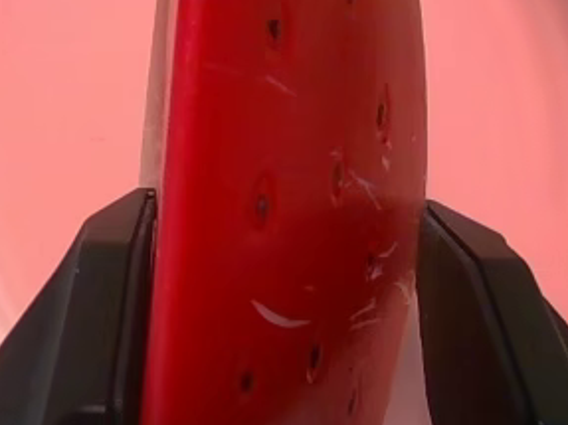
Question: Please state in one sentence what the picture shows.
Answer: The picture shows a close view of a glossy red object with dark, seed-like spots, resembling a slice of watermelon, between two black gripper fingers.

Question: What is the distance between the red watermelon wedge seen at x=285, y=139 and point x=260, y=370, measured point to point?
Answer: 2.6cm

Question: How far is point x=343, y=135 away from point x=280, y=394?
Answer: 3.3cm

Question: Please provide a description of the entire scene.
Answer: A shiny red object marked with dark, seed-like spots fills the centre of the view and extends beyond the top and bottom edges. A dark gripper finger is visible on either side of it. The background is a plain, pinkish area.

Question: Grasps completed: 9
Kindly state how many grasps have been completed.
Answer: 9 grasps

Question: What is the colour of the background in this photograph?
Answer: Pink

